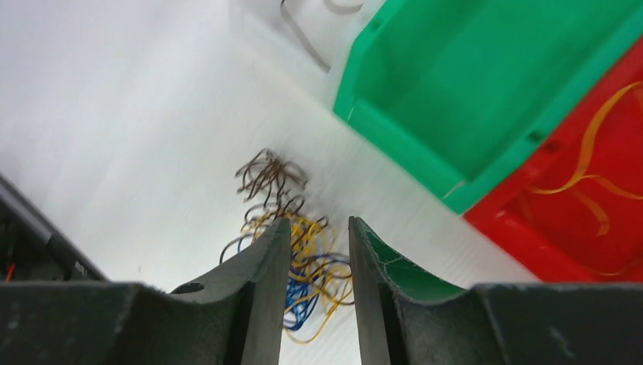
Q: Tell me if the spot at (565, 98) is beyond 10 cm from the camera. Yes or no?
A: Yes
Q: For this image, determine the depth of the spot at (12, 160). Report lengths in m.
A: 0.40 m
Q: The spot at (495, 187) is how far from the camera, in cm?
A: 20 cm
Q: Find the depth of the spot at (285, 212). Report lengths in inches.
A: 11 in
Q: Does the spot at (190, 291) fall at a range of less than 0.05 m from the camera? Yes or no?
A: No
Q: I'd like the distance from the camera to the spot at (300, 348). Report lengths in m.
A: 0.29 m
